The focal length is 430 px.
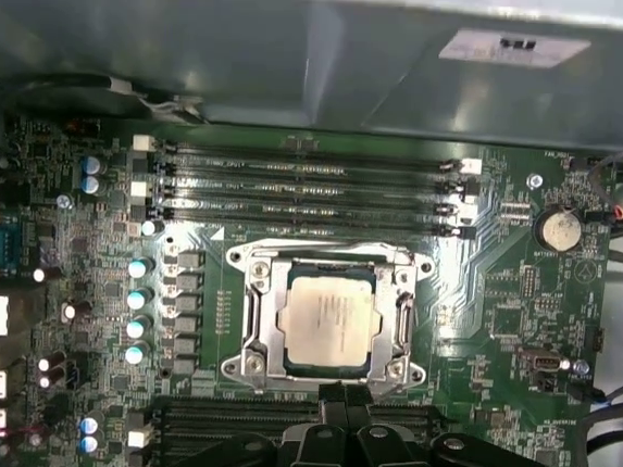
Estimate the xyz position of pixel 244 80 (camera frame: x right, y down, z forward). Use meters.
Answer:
(-0.024, -0.055, 0.154)

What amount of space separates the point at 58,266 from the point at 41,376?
2.04 inches

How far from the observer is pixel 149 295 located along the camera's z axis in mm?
212

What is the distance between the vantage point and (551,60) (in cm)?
10.7

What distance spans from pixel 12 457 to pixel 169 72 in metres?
0.20

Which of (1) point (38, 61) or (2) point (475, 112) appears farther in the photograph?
(2) point (475, 112)

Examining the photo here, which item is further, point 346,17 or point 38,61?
point 38,61

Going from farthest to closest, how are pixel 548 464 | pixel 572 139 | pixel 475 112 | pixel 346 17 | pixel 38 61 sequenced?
pixel 548 464 > pixel 572 139 > pixel 475 112 > pixel 38 61 > pixel 346 17

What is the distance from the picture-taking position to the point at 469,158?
8.42 inches

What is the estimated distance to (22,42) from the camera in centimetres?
12.6

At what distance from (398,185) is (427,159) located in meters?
0.02

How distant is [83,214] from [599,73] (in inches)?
8.41

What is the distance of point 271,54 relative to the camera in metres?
0.12

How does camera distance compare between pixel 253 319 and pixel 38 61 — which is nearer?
pixel 38 61

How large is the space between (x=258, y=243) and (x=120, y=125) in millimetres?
87

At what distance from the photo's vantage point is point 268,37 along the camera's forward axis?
0.369 ft

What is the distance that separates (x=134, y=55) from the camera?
136 mm

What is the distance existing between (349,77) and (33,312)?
17.9cm

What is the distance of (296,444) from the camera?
0.11 metres

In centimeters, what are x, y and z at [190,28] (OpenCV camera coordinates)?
(-3.1, -5.3, 11.2)

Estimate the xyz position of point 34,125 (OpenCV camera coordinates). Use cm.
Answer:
(-13.2, -5.2, 20.6)

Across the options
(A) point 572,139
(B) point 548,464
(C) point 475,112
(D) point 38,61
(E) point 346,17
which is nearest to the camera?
(E) point 346,17

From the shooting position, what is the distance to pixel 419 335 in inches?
8.62
